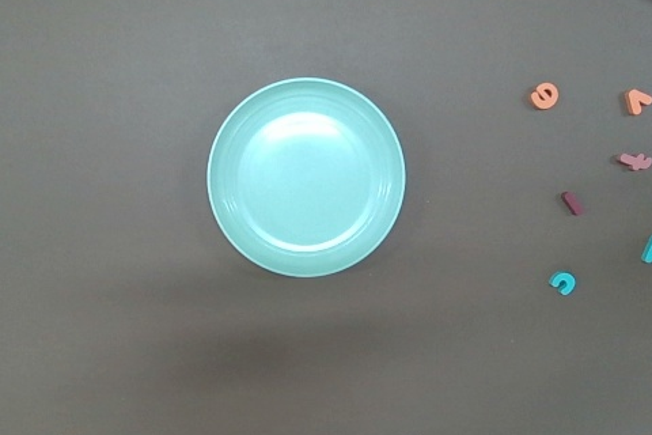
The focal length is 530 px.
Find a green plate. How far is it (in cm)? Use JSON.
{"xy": [306, 161], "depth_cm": 53.9}
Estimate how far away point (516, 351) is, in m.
0.584
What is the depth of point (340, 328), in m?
0.576
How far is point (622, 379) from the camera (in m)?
0.591
